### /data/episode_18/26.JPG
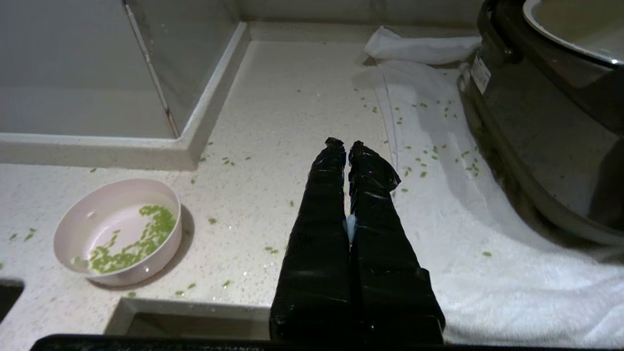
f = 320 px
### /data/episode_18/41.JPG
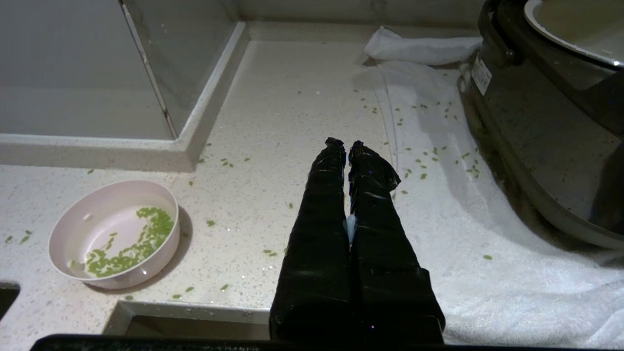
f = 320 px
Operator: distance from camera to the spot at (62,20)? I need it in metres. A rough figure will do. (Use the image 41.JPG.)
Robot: 0.30 meters or so.
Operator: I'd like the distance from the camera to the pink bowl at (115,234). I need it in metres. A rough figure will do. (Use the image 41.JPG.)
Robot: Roughly 0.34 meters.
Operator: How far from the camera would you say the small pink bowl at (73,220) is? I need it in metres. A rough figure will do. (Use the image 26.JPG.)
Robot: Roughly 0.32 meters from the viewpoint.
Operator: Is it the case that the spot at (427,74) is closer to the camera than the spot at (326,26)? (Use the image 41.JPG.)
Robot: yes
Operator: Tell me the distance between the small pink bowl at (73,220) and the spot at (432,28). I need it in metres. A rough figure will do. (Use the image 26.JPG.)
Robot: My estimate is 0.72 meters.
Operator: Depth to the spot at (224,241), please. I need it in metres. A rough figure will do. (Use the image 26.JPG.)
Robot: 0.36 meters from the camera.
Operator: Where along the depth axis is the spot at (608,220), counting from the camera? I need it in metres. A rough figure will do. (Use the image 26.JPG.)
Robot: Maybe 0.30 meters.
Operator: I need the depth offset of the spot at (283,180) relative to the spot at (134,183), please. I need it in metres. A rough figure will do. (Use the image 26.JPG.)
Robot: It's 0.06 meters farther away.
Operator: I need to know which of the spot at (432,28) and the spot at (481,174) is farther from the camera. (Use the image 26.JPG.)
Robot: That's the spot at (432,28).
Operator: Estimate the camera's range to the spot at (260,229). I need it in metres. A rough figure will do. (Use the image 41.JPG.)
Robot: About 0.37 meters.
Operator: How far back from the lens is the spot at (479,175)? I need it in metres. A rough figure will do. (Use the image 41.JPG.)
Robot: The spot at (479,175) sits about 0.43 meters away.
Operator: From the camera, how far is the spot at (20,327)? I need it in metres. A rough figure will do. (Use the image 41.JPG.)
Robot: About 0.29 meters.
